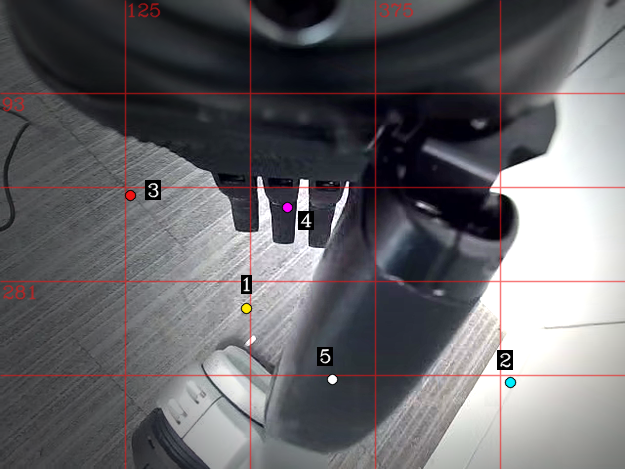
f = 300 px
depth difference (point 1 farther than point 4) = 46.7 centimetres
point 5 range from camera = 7.2 centimetres
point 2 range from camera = 62.7 centimetres
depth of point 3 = 62.7 centimetres
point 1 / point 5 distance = 57.3 centimetres
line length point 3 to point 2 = 89.4 centimetres
